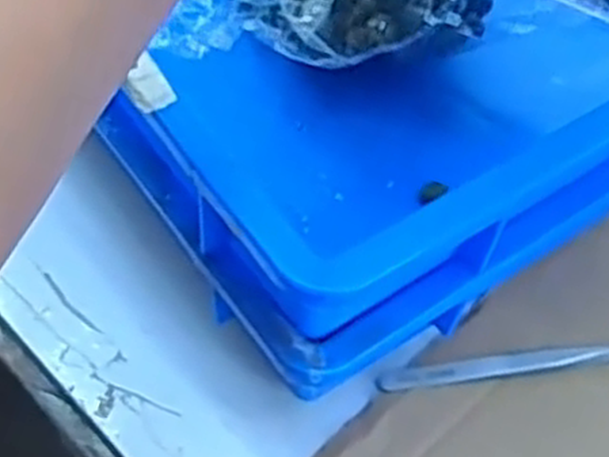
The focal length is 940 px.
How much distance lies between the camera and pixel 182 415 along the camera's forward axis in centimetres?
42.7

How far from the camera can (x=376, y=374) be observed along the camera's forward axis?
0.444m

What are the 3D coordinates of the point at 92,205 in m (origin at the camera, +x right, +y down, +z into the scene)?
(-0.109, -0.012, 0.479)

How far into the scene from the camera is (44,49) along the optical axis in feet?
0.805

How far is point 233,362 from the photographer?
1.453ft

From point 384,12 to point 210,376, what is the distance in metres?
0.181

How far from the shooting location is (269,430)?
42.6 cm

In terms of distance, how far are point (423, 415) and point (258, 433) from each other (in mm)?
77

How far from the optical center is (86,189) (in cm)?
48.3

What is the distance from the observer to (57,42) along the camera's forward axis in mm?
248

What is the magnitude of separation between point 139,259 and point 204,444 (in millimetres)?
103

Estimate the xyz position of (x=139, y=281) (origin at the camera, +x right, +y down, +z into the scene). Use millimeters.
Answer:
(-83, 26, 463)

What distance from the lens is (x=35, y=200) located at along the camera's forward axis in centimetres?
26.9

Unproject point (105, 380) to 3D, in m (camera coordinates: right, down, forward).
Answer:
(-0.095, 0.072, 0.434)

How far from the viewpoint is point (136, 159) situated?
0.414m
